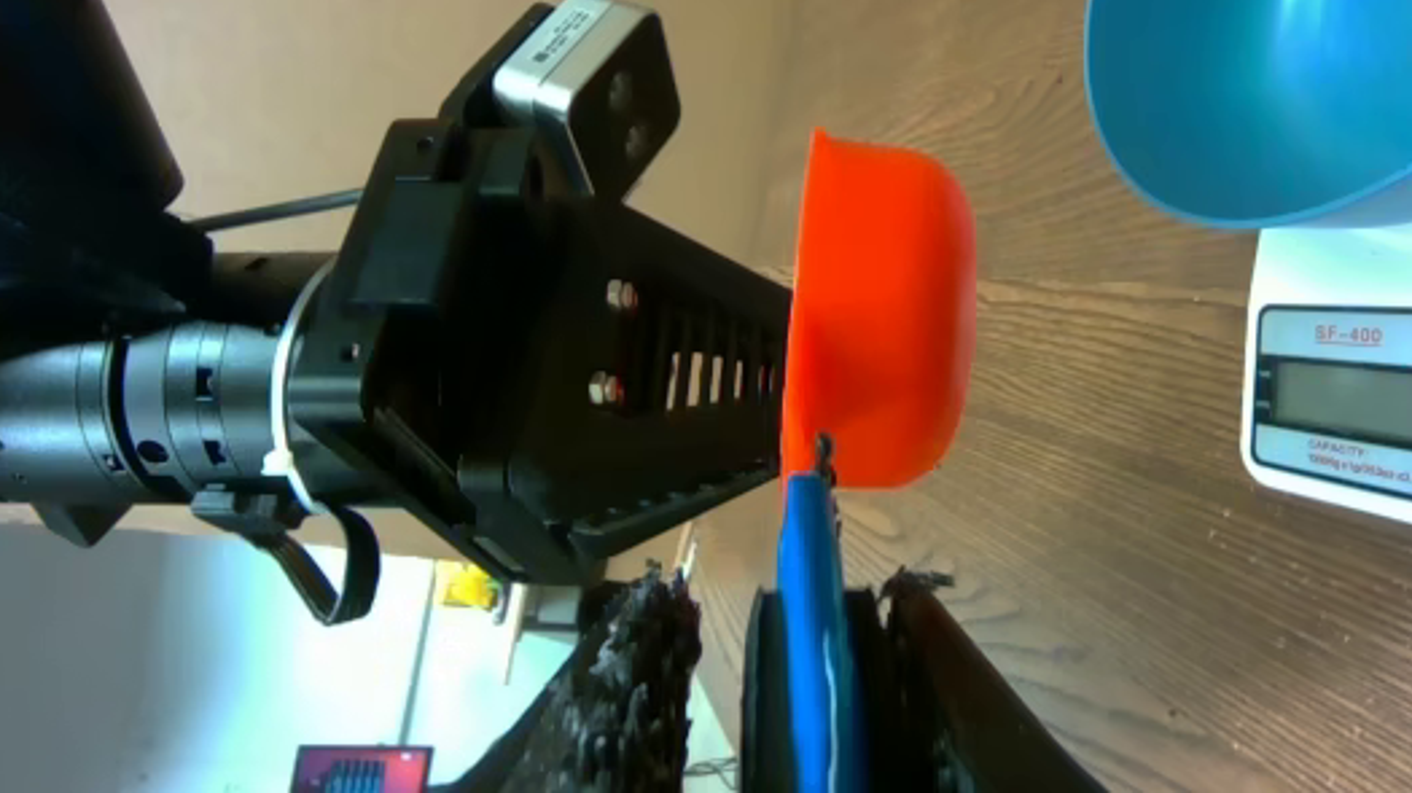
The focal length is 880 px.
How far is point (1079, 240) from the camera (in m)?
0.444
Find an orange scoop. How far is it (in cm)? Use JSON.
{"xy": [886, 286], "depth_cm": 13.5}
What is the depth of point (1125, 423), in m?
0.388
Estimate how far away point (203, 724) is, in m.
3.387
